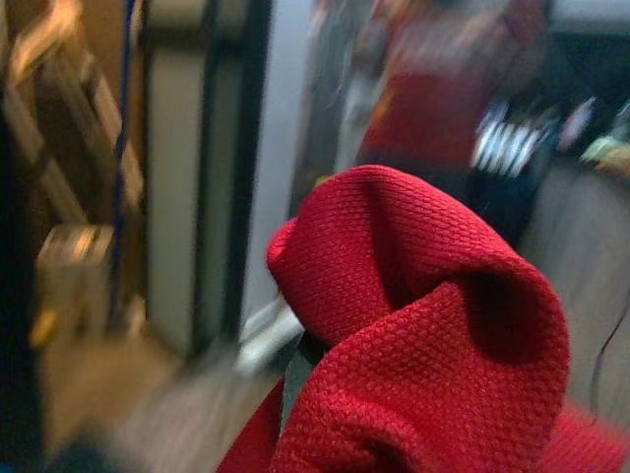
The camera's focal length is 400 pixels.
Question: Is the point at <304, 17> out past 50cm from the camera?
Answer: Yes

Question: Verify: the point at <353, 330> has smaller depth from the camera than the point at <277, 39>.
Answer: Yes

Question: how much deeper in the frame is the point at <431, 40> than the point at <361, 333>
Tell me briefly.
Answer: 101.4cm farther.

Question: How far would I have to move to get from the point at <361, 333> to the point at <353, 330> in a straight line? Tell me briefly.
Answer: Around 0.9cm.

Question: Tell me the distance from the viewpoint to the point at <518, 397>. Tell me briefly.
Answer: 6.1cm or so.

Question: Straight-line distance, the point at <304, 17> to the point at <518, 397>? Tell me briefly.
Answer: Just about 125.4cm.

